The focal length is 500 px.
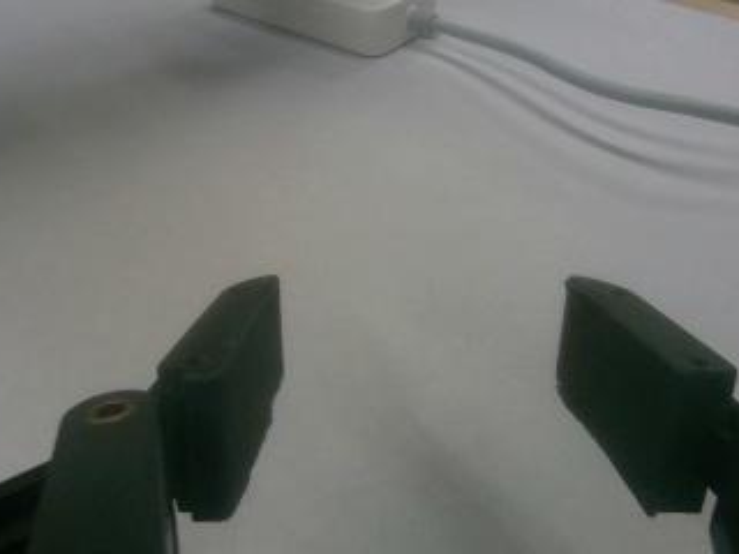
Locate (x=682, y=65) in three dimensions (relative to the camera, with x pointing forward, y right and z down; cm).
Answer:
(29.0, 18.4, -12.4)

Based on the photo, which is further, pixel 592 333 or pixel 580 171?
pixel 580 171

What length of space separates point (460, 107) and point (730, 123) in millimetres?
127

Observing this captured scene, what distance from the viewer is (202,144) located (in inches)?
9.98

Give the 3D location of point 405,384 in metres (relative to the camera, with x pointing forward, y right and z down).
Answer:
(0.161, 0.012, 0.034)

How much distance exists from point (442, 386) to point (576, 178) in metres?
0.125

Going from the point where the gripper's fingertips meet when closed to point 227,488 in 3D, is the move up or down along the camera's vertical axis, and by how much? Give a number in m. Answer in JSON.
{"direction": "down", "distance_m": 0.023}

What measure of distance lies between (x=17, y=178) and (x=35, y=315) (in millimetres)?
94

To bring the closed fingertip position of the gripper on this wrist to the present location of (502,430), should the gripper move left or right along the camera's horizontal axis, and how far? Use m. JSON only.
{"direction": "right", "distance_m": 0.029}

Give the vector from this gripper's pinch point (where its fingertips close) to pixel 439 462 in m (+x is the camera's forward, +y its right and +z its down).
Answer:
(0.032, 0.010, 0.047)

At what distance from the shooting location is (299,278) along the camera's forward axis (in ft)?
0.633

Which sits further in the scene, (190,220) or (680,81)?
(680,81)

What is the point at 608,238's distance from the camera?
0.201 meters

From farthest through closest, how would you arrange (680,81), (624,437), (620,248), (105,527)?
(680,81) > (620,248) > (624,437) > (105,527)

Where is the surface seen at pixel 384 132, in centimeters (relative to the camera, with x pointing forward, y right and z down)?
(25.4, 0.8, -7.3)

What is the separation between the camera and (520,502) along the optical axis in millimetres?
136

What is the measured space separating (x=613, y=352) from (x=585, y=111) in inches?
8.61

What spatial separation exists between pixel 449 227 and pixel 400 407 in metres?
0.083

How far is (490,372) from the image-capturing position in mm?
163

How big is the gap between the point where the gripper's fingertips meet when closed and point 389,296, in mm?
73

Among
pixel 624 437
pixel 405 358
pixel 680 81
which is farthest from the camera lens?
pixel 680 81

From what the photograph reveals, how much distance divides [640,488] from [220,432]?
6.3 centimetres

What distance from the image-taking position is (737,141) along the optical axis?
241 millimetres

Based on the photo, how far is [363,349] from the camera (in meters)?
0.171

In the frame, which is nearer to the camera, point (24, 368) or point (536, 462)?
point (536, 462)

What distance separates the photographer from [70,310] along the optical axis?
18.6cm

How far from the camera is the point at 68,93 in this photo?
0.293 metres
